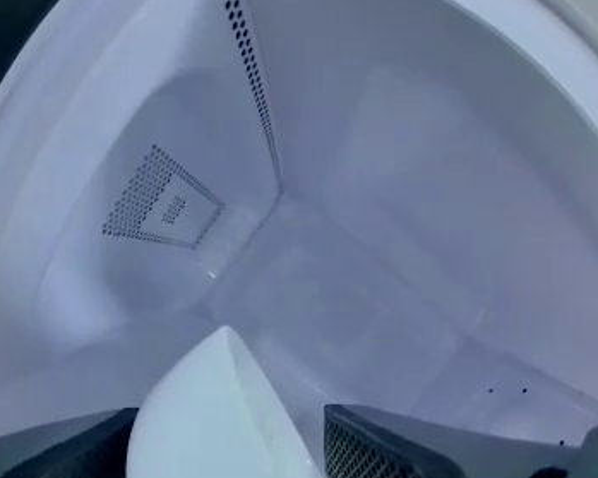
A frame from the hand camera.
camera to point (45,434) distance pls
Report lengths in centimeters. Roughly is fine. -> ~3 cm
Please identify which of point (89,84) and point (273,333) is nearest the camera. -> point (89,84)
Need depth of point (340,312) from the camera. Report lengths in centimeters. Roughly is fine. -> ~28 cm
How far into the scene is point (115,155), counting from the camera, in centimeters? Roughly is fine. -> ~9 cm
Does point (453,125) lie farther from the camera than point (98,149)? Yes or no? -> yes
